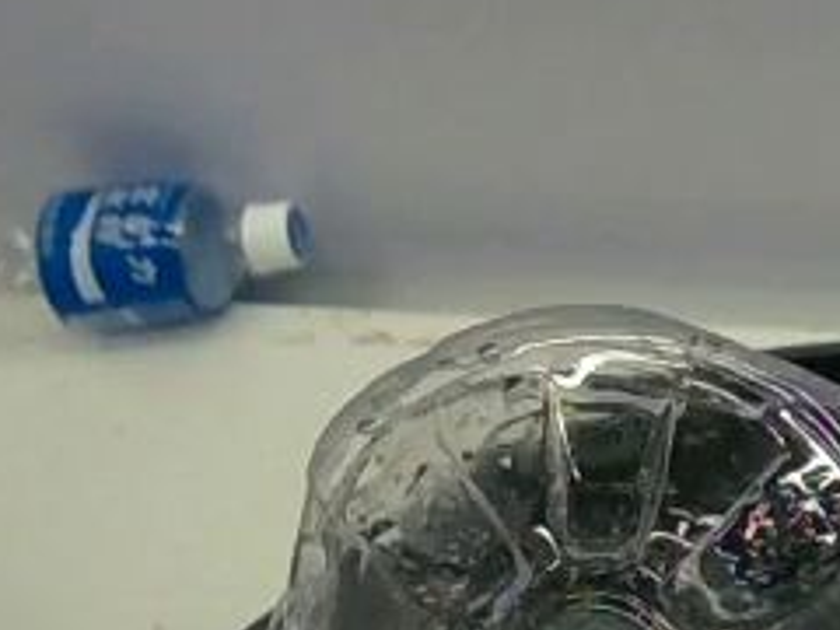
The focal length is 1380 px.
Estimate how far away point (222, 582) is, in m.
0.569
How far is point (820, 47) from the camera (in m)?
0.497
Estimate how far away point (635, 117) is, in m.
0.543
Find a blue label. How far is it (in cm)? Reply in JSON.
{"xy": [124, 257], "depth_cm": 60.9}
